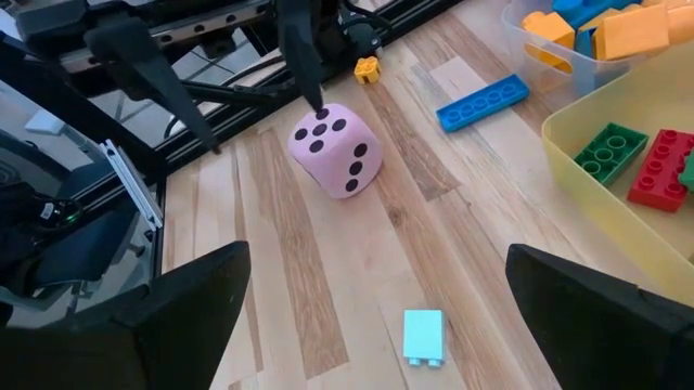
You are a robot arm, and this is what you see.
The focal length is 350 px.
**Question:** Starting at the small yellow block at [367, 70] in the picture, which horizontal direction leads toward the red block at [656, 191], left or right?
**Answer:** right

**Question:** Trimming a strip off just one side edge, which side, right or left, would you crop to cut out the blue block at [502, 93] but keep the green block at [613, 150]?
**Answer:** left

**Question:** If this photo were flipped vertically, top to bottom, would the green block at [613, 150] be on the right or left side of the small yellow block at [367, 70]?
**Answer:** right

**Question:** If the wrist turned the camera away from the blue block at [502, 93], would it be turning right or left?
**Answer:** left

**Question:** Should a rope on the red block at [656, 191] be pulled leftwards to centre it in the frame?
**Answer:** yes

